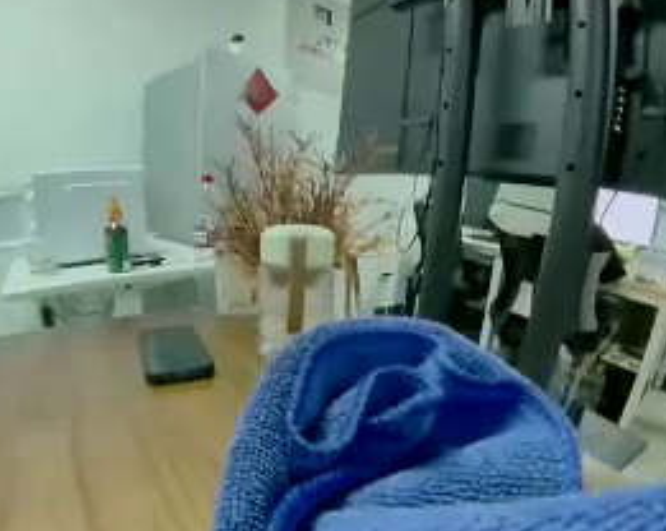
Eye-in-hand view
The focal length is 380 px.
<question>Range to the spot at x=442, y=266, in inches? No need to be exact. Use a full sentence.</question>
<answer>The distance from the camera to the spot at x=442, y=266 is 24 in.</answer>
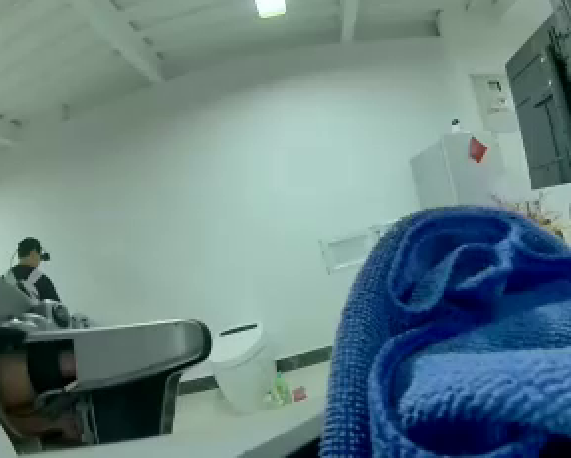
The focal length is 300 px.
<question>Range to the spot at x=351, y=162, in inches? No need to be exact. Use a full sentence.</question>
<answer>The distance from the camera to the spot at x=351, y=162 is 97 in.</answer>
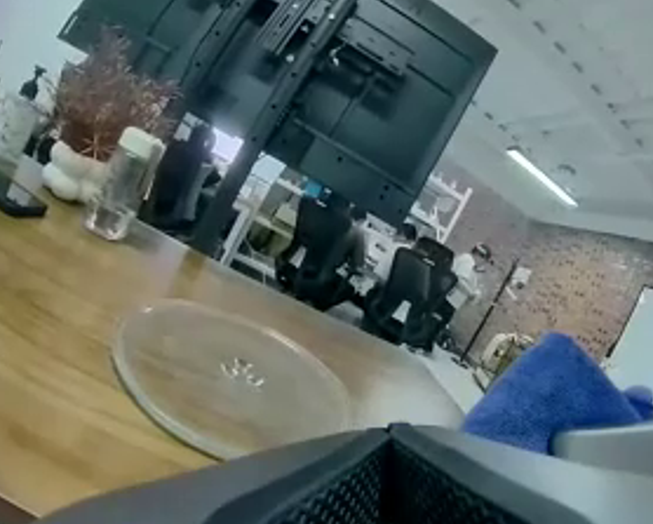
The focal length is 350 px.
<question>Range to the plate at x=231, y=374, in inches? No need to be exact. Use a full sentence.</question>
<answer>The distance from the camera to the plate at x=231, y=374 is 13 in.</answer>
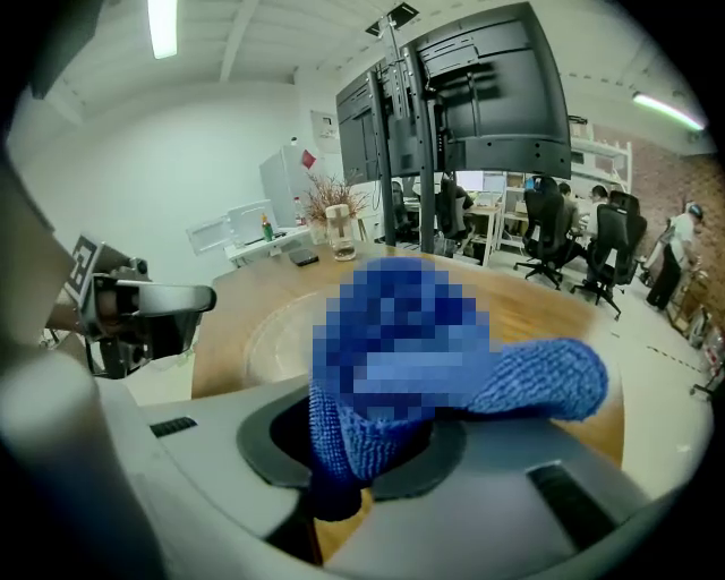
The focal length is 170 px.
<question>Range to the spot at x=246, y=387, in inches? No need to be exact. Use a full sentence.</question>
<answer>The distance from the camera to the spot at x=246, y=387 is 7 in.</answer>
